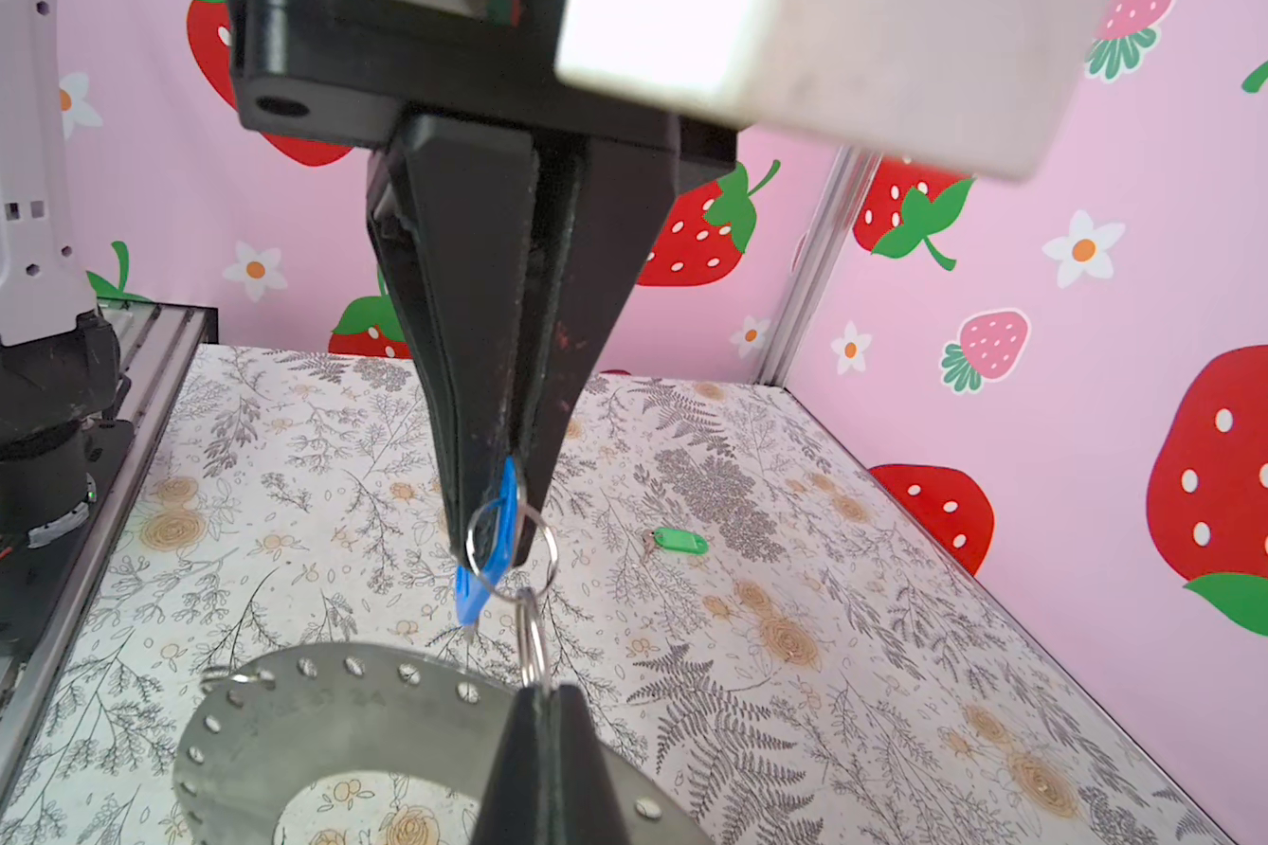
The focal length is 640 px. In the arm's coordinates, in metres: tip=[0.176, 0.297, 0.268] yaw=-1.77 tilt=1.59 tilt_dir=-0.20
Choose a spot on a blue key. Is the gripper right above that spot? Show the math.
Blue key: at (506, 510)
Where the gripper would land: below the picture
Offset right in the picture ≈ -0.009 m
Offset up in the picture ≈ 0.037 m
Picture right, in the arm's axes = (cos(yaw), sin(yaw)) = (cos(-1.77), sin(-1.77)) = (-0.198, -0.980)
Picture up, in the arm's axes = (-sin(yaw), cos(yaw)) = (0.980, -0.198)
Move = offset right · picture right + offset up · picture up = -0.009 · (-0.198, -0.980) + 0.037 · (0.980, -0.198) = (0.038, 0.001) m
Goal = tip + move = (0.176, 0.297) + (0.038, 0.001) = (0.214, 0.298) m
Length of the move = √(0.038² + 0.001²) = 0.038 m
Lined up (within 0.02 m)? 0.038 ≥ 0.02, so no
